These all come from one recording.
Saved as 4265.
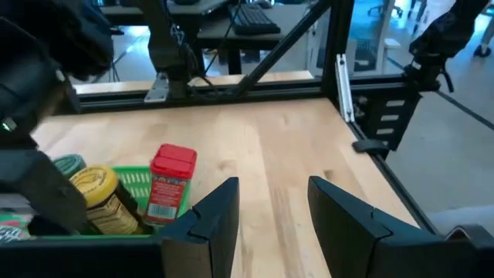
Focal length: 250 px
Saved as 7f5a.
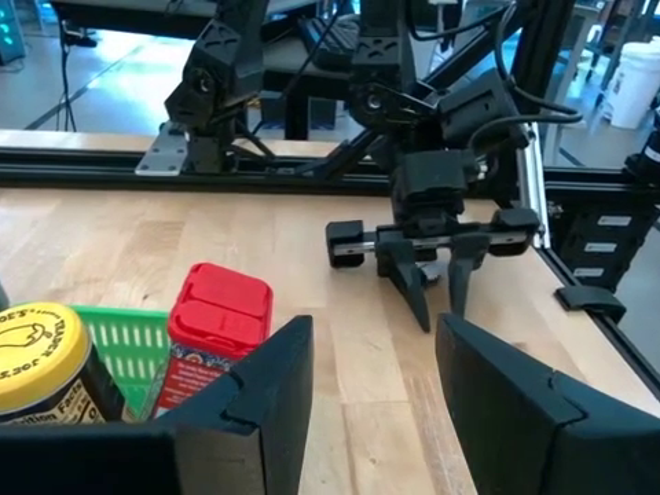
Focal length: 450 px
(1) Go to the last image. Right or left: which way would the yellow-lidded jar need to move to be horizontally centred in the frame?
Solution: Right.
